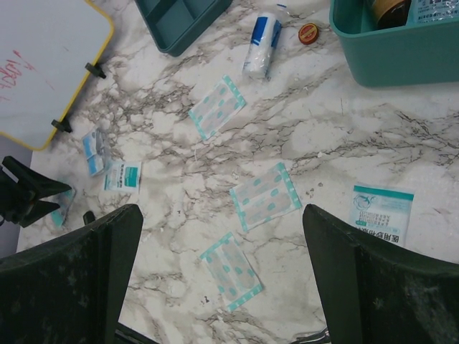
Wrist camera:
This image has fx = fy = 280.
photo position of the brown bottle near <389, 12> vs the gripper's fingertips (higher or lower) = Higher
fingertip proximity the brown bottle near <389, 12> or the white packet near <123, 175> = The brown bottle
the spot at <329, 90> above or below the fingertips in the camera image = Above
